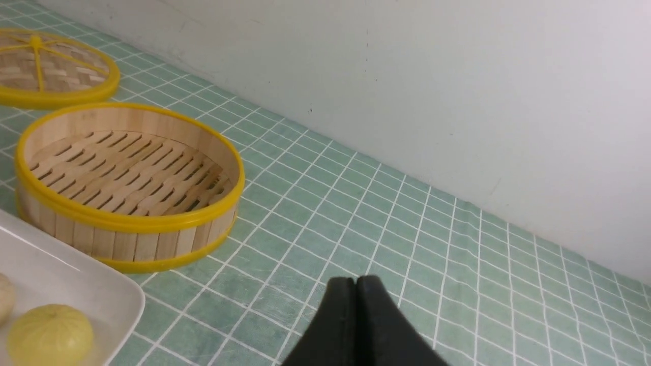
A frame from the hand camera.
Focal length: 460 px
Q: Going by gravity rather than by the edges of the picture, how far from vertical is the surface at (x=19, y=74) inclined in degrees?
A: 81°.
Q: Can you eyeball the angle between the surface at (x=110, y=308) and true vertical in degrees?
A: 61°.
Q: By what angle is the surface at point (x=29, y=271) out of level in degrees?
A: 9°.
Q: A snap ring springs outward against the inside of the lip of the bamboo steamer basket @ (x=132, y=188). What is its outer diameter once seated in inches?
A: 8 inches.
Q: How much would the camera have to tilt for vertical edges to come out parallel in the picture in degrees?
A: 31°.
